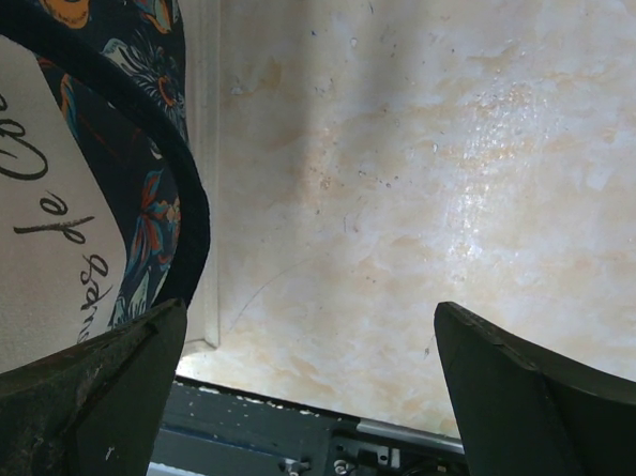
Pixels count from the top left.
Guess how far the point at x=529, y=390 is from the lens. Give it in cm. Looks like 8.4 centimeters.
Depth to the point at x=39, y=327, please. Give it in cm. It's roughly 12.1 centimeters from the lens.
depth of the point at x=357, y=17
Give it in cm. Around 25.4 centimeters.
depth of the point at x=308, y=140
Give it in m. It's about 0.288 meters away.
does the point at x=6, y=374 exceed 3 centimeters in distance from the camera Yes.
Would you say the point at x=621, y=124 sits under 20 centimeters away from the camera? No.
